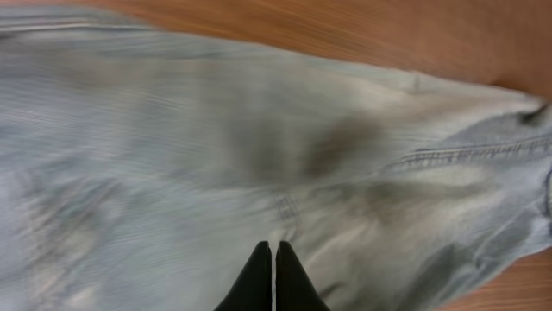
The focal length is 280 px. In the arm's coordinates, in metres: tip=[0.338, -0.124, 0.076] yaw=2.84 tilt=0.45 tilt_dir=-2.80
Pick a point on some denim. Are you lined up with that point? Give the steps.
Denim: at (196, 146)
Spot straight below the gripper: (224, 184)
Error right in the image: about -0.016 m
Error up in the image: about 0.024 m
Image right, in the arm's axes = (cos(yaw), sin(yaw)) = (cos(2.84), sin(2.84)) = (-0.955, 0.297)
Image up, in the arm's axes = (-sin(yaw), cos(yaw)) = (-0.297, -0.955)
Move = error right * image right + error up * image up = -0.016 * (-0.955, 0.297) + 0.024 * (-0.297, -0.955) = (0.008, -0.028) m
Target = tip + move = (0.338, -0.124) + (0.008, -0.028) = (0.346, -0.152) m
Length of the move = sqrt(0.008^2 + (-0.028)^2) = 0.029 m
Lined up (within 0.02 m)? 0.029 >= 0.02, so no
